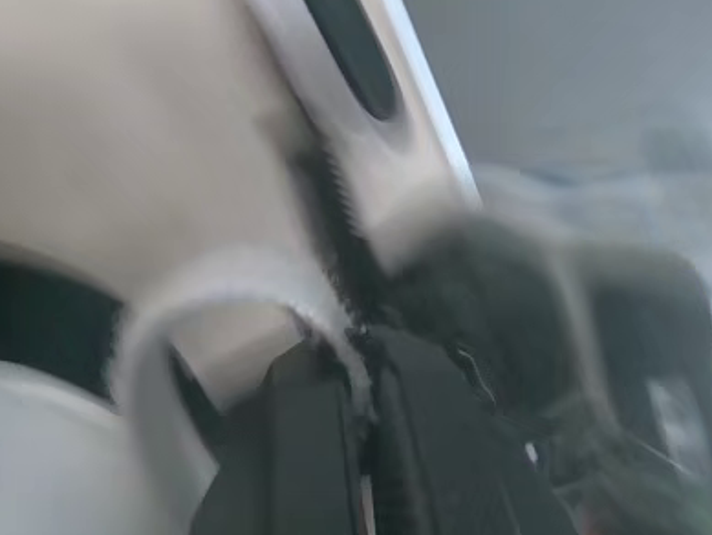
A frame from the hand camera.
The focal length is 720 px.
The distance from the camera to point column 275, row 486 comes out to 6.3 cm.
Point column 332, row 316 appears at a camera distance of 7.9 cm.
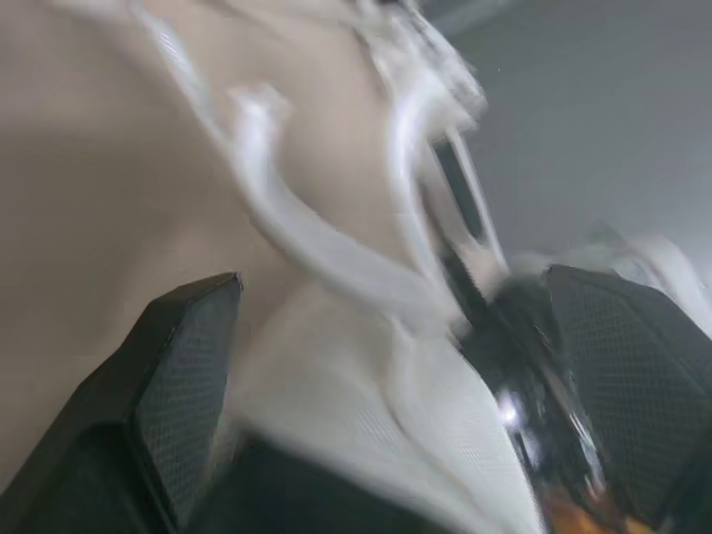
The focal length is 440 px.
The distance from the camera to point column 656, row 388 comes out to 6.3 cm.
Point column 671, row 439 appears at a camera distance of 6.1 cm.
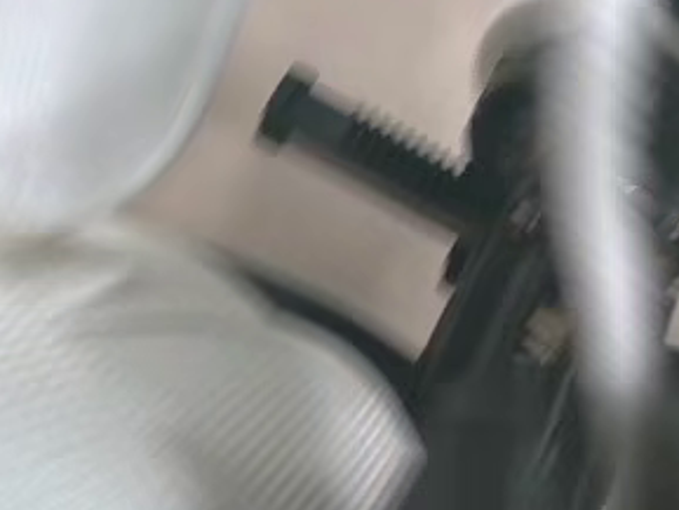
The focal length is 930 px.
The distance from the camera to point column 125, row 273 comes out to 11.3 cm.
Point column 116, row 269 appears at a camera distance of 11.3 cm.
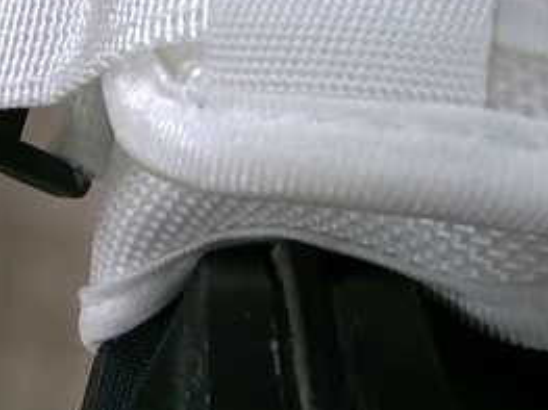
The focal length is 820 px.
The distance from the camera to point column 374, row 311 comes out to 6.7 cm.
Point column 146, row 50 appears at a camera distance of 6.8 cm.
